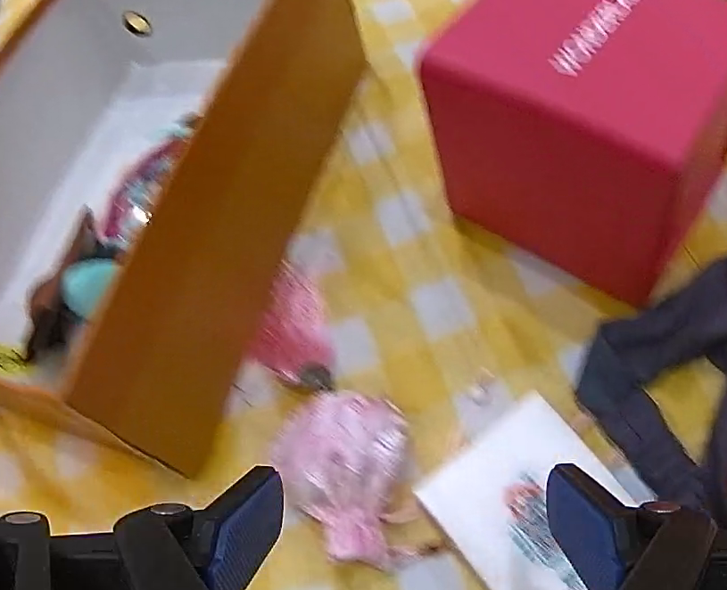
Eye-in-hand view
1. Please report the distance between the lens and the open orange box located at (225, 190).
29.4 cm
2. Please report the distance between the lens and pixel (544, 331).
30.3 cm
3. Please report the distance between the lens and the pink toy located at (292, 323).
33.9 cm
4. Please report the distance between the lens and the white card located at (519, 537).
24.5 cm
